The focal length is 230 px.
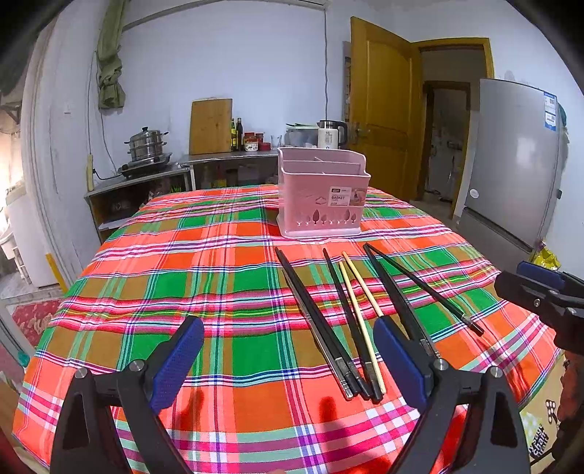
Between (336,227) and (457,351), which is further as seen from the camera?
(336,227)

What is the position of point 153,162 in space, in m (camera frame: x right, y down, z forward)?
(-0.816, -0.558, 1.086)

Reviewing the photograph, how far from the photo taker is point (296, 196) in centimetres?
34.1

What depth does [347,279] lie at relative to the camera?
0.904 ft

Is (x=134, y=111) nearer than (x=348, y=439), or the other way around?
(x=348, y=439)

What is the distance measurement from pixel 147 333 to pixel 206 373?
8.2 centimetres

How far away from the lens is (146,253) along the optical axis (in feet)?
1.043

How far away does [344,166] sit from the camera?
0.370 meters

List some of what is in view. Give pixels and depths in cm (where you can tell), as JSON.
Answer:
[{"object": "steamer pot", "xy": [146, 150], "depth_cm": 111.0}, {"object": "fridge", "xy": [511, 164]}, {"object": "open wooden door", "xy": [383, 109], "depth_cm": 144.0}, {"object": "kettle", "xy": [330, 135], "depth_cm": 134.5}, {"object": "table", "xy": [164, 292], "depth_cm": 24.8}, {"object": "pink utensil basket", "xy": [321, 193], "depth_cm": 34.3}]

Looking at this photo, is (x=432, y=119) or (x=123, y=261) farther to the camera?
(x=432, y=119)

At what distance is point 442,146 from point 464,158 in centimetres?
107.0

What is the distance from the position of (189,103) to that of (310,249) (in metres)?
1.698

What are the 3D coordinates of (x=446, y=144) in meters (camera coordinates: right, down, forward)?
(2.765, -1.946, 2.883)

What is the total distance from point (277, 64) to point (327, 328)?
77.67 inches

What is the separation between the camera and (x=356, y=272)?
11.32 inches

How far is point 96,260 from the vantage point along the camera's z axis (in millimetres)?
295

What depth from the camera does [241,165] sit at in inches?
62.74

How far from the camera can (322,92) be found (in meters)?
1.554
